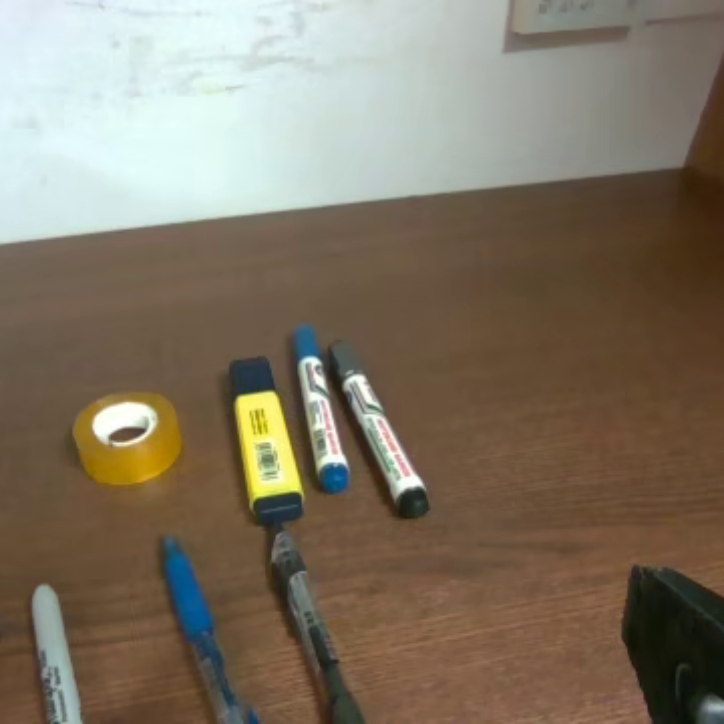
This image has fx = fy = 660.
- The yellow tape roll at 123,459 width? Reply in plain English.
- Maybe 51 millimetres.
